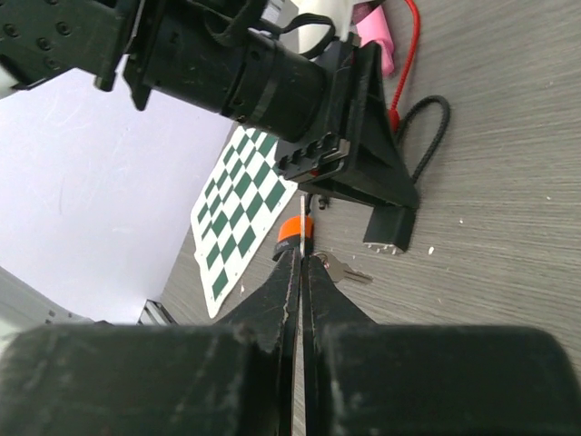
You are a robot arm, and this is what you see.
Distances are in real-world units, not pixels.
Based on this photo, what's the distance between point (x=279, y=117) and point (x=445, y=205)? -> roughly 134 millimeters
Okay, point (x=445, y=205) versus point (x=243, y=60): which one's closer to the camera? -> point (x=243, y=60)
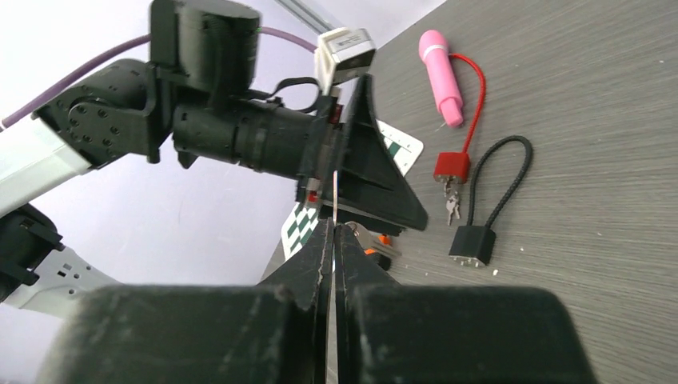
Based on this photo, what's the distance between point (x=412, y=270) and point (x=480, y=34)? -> roughly 360 millimeters
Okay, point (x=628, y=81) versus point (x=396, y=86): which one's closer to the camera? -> point (x=628, y=81)
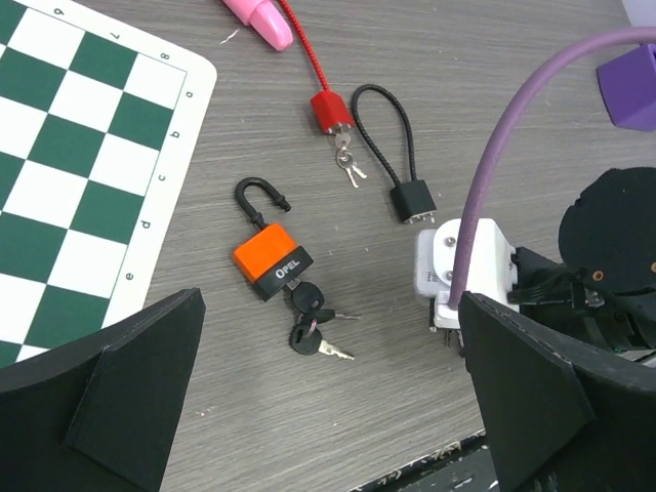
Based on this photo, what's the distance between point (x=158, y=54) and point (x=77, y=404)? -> roughly 332 millimeters
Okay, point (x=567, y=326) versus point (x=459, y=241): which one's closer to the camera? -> point (x=459, y=241)
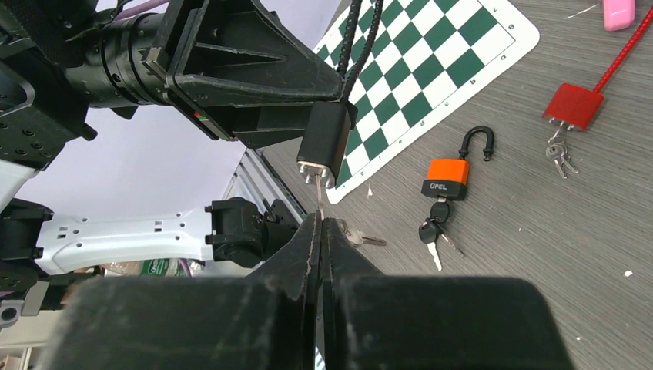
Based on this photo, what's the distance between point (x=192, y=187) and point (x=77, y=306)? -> roughly 780 millimeters
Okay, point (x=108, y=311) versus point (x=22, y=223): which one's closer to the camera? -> point (x=108, y=311)
